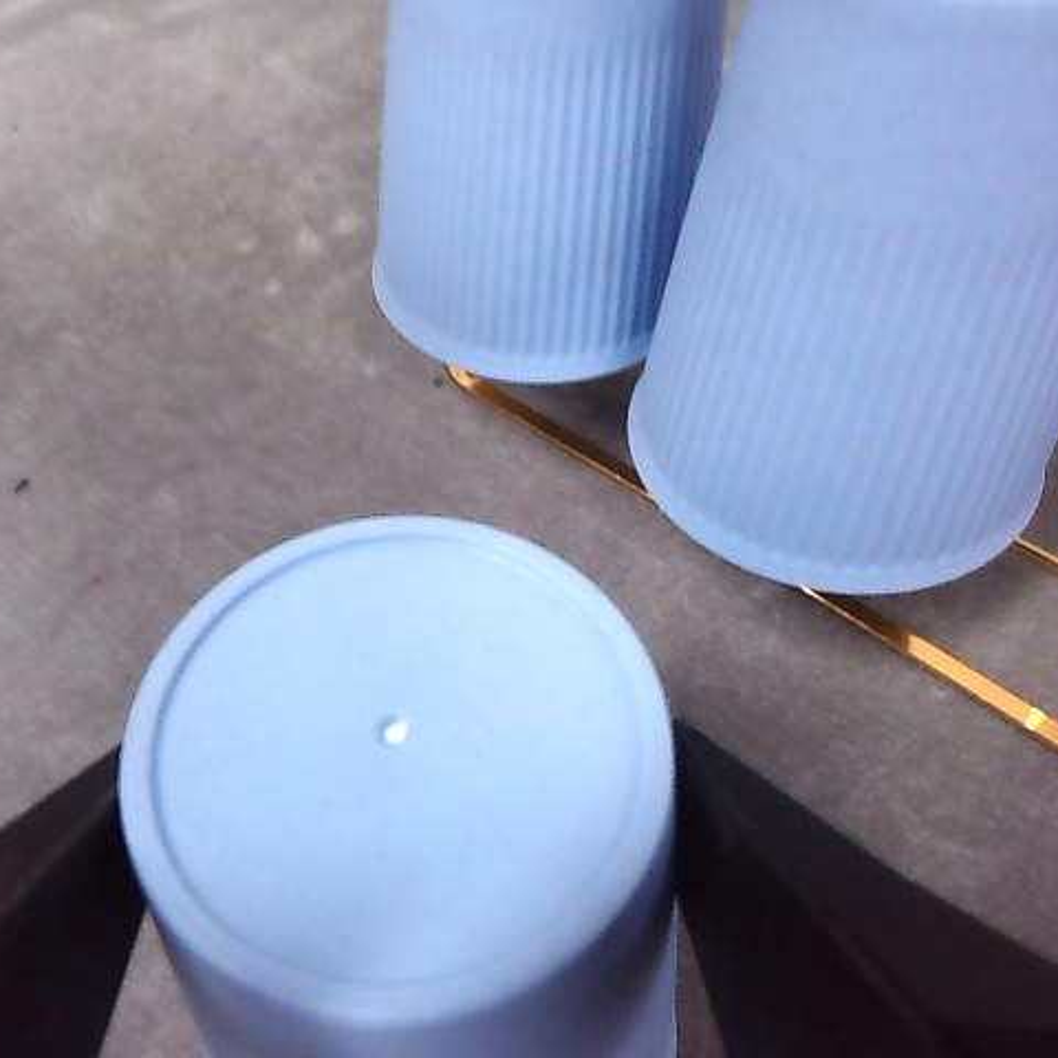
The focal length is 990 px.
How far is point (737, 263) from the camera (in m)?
0.162
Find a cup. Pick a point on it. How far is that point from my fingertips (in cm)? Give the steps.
Where the fingertips would meet: at (413, 764), depth ≈ 12.3 cm
Cup: at (402, 761), depth ≈ 9.5 cm
Ahead = object depth - fingertip depth = 9.5 - 12.3 = -2.8 cm
Right of the fingertips ≈ -0.1 cm
Down from the fingertips ≈ -0.7 cm
Total distance = sqrt(ahead^2 + right^2 + down^2) = sqrt((-2.8)^2 + (-0.1)^2 + (-0.7)^2) = 2.9 cm
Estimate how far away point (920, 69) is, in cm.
12.6
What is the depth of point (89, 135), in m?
0.374
